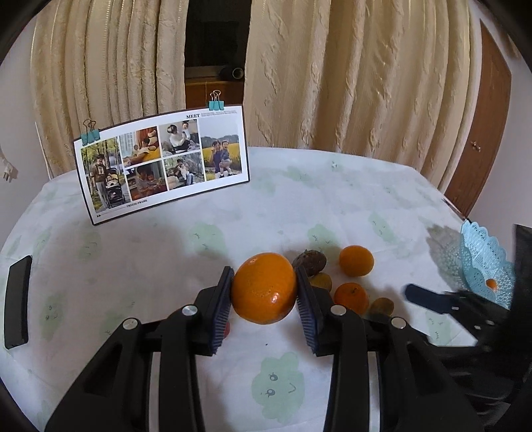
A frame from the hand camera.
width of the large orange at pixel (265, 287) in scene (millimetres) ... 33
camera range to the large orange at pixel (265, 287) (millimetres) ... 95
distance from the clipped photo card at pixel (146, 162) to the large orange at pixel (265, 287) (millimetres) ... 277
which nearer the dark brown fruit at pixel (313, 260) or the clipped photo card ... dark brown fruit
